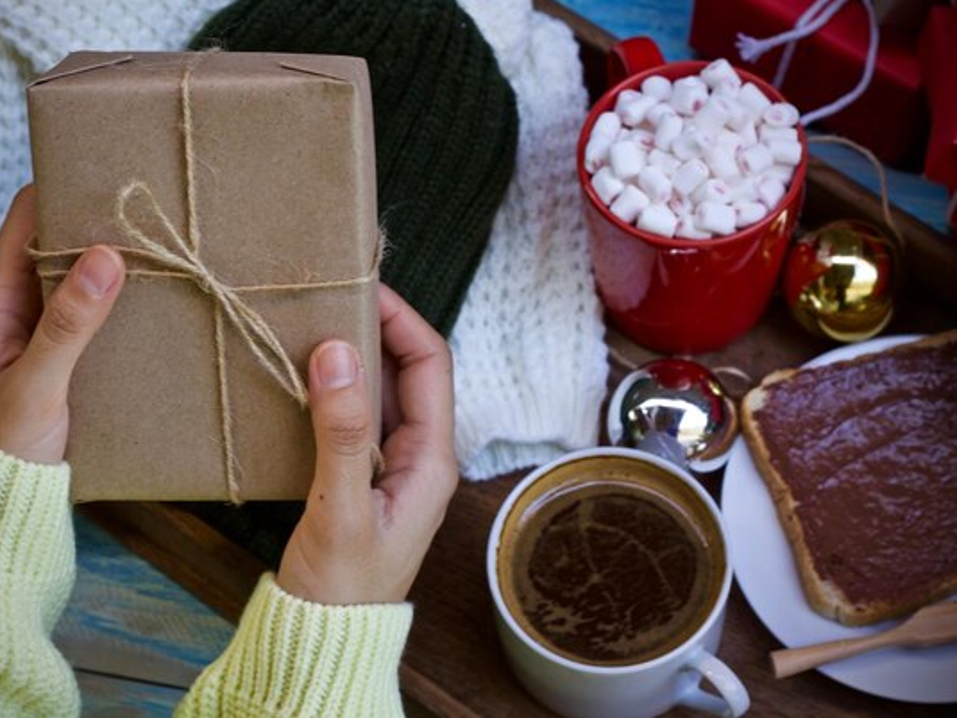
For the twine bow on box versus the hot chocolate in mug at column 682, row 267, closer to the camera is the twine bow on box.
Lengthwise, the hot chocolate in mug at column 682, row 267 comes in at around thirteen centimetres.
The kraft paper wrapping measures eleven centimetres across.
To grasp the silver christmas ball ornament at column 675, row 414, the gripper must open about five centimetres.
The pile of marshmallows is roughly nine centimetres across.
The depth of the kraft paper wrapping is sixty-six centimetres.
